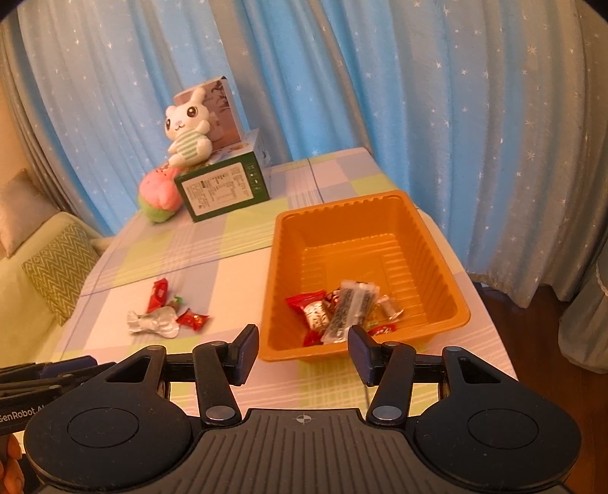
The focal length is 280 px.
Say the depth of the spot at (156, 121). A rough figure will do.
873 millimeters
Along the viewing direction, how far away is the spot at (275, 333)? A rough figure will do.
305 millimeters
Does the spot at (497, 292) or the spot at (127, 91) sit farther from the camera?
The spot at (497, 292)
